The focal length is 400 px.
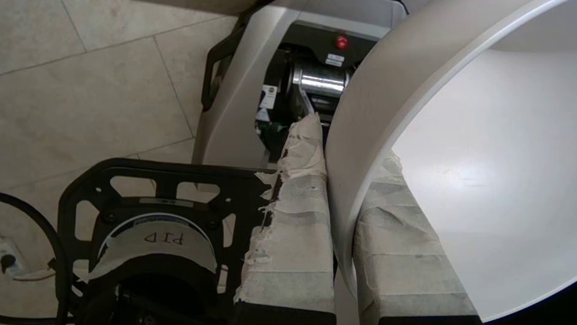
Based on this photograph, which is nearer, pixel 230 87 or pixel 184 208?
pixel 184 208

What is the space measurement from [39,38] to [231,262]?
3.309 feet

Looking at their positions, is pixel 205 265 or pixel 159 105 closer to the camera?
pixel 205 265

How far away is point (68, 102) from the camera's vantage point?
3.779ft

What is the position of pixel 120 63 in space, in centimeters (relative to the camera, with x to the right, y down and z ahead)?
(-46.5, -27.3, 111.8)

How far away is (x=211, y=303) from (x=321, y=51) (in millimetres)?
772

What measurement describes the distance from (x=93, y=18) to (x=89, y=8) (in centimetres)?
2.5

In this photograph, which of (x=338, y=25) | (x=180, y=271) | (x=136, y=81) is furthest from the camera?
(x=136, y=81)

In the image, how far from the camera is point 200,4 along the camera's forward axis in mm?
1070

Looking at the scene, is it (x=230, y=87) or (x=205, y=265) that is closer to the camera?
(x=205, y=265)

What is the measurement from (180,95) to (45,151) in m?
0.438

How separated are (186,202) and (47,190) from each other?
3.830 feet

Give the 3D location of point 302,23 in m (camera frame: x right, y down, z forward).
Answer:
(0.032, -0.312, 0.893)

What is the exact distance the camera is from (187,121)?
1232 millimetres

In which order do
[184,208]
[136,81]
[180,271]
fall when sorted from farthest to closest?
[136,81]
[184,208]
[180,271]

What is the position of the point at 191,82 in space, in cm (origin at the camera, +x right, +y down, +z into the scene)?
(-28.0, -23.4, 117.4)

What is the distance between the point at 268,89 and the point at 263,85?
2.1 cm

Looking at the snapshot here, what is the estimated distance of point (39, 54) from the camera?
107.6 centimetres

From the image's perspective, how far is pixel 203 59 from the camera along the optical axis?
114.5 centimetres

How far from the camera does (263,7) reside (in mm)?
867

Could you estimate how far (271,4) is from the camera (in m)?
0.866

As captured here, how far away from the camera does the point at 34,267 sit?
1.417 metres

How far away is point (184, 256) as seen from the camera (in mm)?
268
